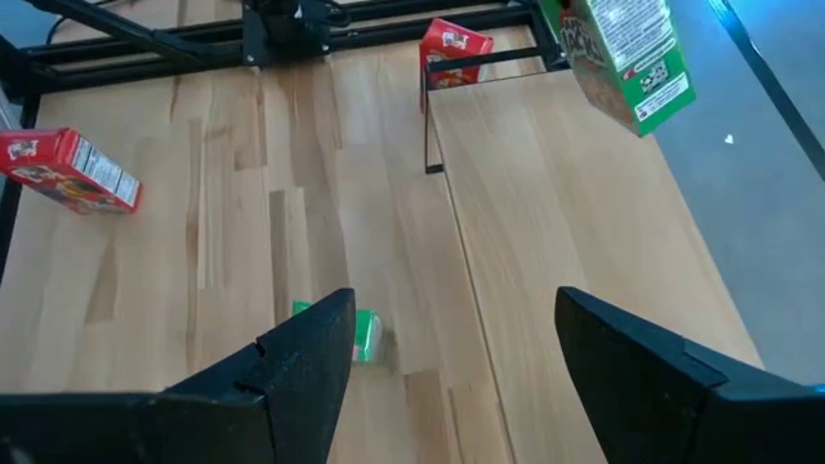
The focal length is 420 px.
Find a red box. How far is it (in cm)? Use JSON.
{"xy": [53, 161], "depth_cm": 41.6}
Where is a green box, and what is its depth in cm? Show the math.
Pixel: (616, 39)
Edge pixels: (576, 75), (673, 29)
Span in the image = √((673 − 576)² + (75 − 29)²) = 107 px
Physical span ≈ 7.0 cm
Distance = focal length × physical span / span in the image = 420 × 7.0 / 107 = 27.5 cm
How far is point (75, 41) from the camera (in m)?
0.61
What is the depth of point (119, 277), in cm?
49.0
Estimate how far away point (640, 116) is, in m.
0.28
